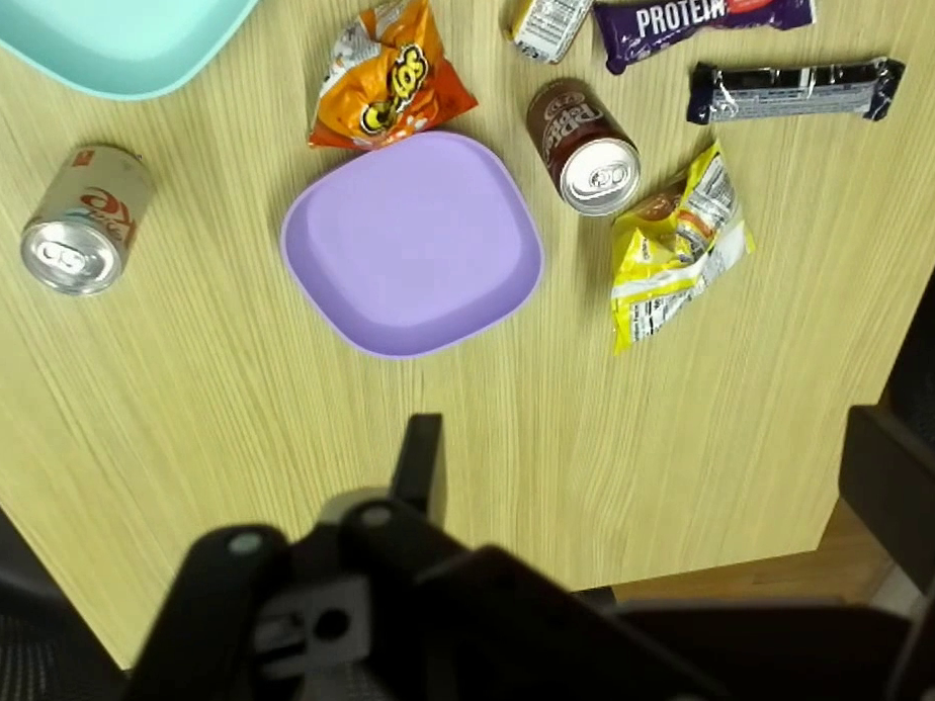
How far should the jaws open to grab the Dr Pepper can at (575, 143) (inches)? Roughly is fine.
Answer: 2 inches.
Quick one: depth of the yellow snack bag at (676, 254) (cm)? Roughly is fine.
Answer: 58 centimeters.
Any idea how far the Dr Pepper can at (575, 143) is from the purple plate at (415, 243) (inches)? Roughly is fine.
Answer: 7 inches.
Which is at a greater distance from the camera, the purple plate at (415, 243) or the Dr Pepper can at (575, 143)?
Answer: The purple plate.
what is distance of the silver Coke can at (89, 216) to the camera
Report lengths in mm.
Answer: 438 millimeters.
